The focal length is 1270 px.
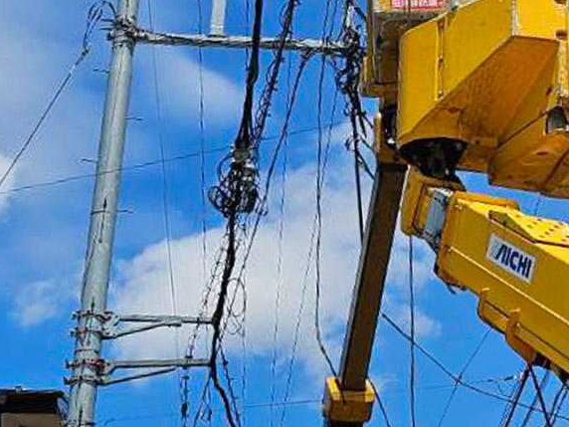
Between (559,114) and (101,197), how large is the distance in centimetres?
779

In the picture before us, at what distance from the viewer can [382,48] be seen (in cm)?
655

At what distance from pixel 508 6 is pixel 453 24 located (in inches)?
19.6

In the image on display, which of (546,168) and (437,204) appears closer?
(546,168)

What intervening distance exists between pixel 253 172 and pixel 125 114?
5.10 feet

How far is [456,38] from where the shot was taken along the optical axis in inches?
228

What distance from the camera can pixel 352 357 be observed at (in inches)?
316

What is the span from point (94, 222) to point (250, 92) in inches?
88.1

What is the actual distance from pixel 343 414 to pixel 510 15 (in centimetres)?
380

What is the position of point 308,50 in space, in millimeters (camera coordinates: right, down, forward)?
(246, -1717, 13346)

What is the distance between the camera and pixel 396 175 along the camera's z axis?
6836 millimetres

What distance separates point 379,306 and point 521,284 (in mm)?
1393

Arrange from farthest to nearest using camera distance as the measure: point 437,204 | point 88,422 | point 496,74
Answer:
point 88,422 → point 437,204 → point 496,74

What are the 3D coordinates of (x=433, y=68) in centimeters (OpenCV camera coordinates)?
(68, -67, 593)

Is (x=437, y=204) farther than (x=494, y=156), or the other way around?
(x=437, y=204)

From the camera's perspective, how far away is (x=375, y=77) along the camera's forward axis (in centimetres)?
664

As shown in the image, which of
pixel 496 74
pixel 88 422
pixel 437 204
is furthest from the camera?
pixel 88 422

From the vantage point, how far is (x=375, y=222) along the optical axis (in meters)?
7.06

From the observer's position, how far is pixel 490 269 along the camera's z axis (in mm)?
6615

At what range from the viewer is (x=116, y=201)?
41.5 feet

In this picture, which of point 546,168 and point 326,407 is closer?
point 546,168

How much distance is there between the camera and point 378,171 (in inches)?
270

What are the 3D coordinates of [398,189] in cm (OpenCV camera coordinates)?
(60, -13, 688)
